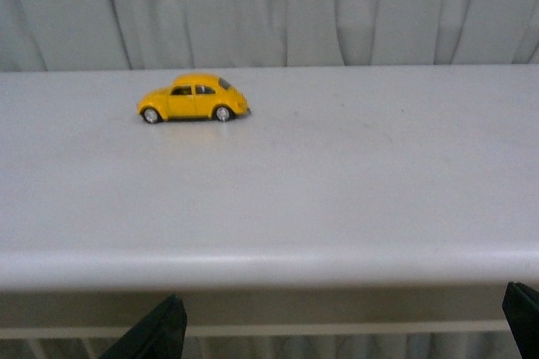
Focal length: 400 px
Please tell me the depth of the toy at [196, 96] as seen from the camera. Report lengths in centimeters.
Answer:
~44.5 cm
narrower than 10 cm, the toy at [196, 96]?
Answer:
Yes
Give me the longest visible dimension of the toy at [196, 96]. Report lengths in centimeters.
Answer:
~11.7 cm
